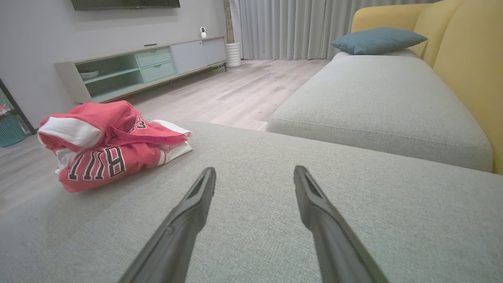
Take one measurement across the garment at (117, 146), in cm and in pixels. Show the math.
Physical span ≈ 12.9 cm
Endpoints: (103, 103), (127, 175)
Span in the image = sqrt((127 - 103)^2 + (175 - 103)^2) = 76 px
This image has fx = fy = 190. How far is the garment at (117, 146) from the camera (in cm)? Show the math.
Distance = focal length * physical span / span in the image = 190 * 12.9 / 76 = 32.2 cm
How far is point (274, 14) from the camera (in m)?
3.290
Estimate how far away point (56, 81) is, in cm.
162.5
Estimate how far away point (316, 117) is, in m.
0.545
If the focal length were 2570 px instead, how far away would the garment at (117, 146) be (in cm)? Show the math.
Distance = focal length * physical span / span in the image = 2570 * 12.9 / 76 = 436.2 cm
